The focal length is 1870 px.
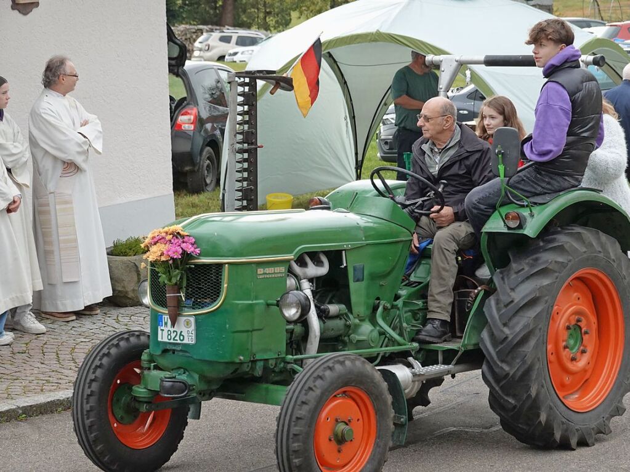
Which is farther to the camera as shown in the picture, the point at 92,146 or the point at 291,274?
the point at 92,146

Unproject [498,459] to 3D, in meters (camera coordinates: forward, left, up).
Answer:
(9.71, -0.95, -1.16)

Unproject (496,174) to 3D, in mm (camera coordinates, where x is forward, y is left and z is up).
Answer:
(10221, -988, 336)

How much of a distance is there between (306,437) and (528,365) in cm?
181

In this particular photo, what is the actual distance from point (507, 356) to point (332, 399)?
56.4 inches

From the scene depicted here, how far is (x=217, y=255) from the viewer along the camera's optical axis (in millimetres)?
8669

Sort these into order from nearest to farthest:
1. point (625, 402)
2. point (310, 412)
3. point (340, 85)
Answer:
point (310, 412), point (625, 402), point (340, 85)

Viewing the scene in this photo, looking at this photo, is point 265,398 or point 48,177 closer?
point 265,398

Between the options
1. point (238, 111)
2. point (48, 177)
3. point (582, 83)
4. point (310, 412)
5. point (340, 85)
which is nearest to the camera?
point (310, 412)

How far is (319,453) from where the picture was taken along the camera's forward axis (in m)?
8.32

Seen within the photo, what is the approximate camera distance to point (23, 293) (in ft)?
47.4

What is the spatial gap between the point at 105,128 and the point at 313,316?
8.78 m

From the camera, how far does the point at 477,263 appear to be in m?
10.6

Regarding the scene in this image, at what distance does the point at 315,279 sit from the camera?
9699 mm

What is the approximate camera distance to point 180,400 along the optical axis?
888cm

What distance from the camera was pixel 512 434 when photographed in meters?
9.83

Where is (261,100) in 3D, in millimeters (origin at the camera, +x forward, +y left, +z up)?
(24448, 699, 1769)

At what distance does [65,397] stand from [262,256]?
135 inches

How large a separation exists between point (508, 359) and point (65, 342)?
554cm

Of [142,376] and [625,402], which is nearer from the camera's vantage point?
[142,376]

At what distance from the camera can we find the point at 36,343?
14.2 meters

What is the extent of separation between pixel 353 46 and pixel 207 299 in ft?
54.9

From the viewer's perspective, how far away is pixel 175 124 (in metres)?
25.4
